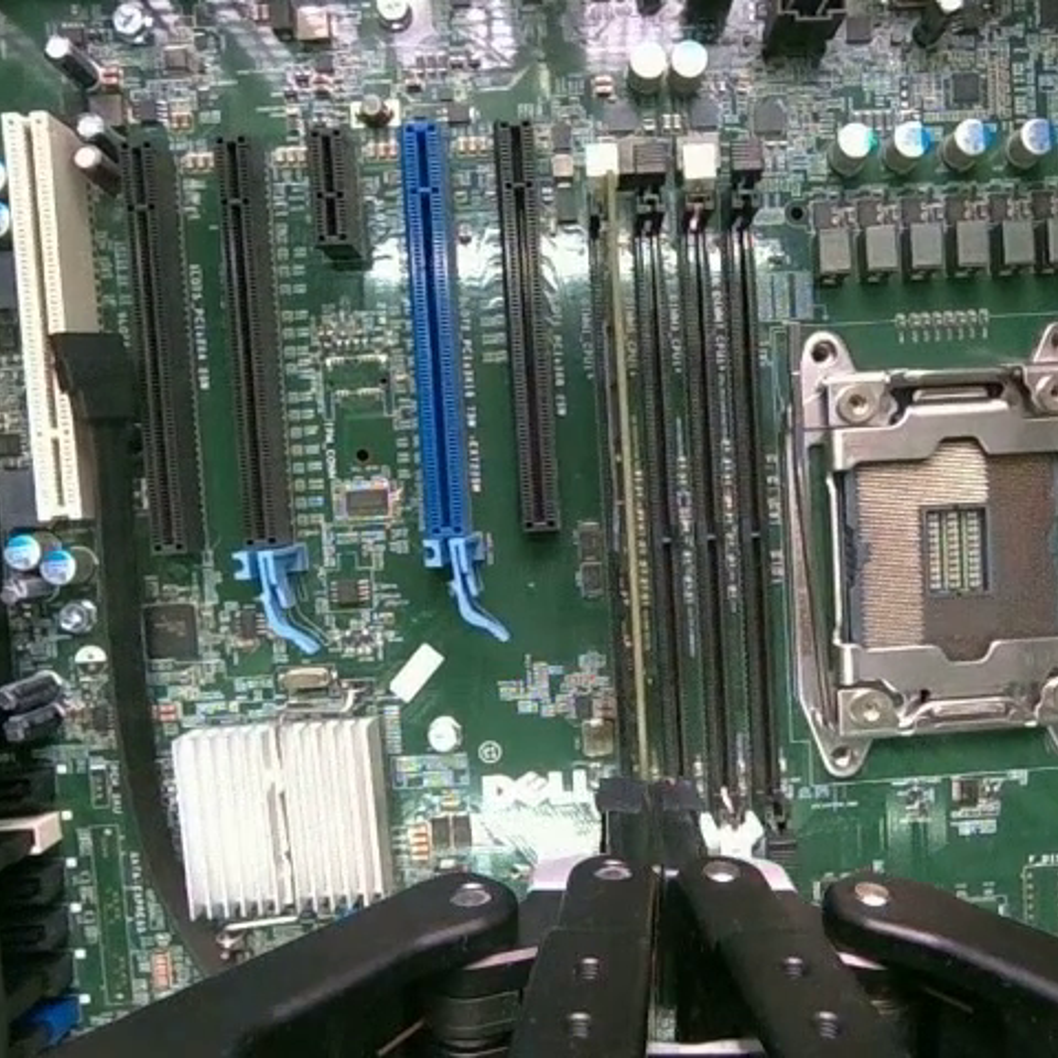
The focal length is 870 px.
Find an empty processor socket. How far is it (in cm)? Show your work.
Position in the image: (962, 543)
Endpoints: (940, 370), (961, 729)
Size in the image = √((961 - 940)² + (729 - 370)²) = 360 px
True size ≈ 8.3 cm
Distance = focal length · true size / size in the image = 870 · 8.3 / 360 = 20.1 cm
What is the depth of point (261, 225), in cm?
19.6
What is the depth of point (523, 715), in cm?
20.5
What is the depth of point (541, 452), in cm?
19.6
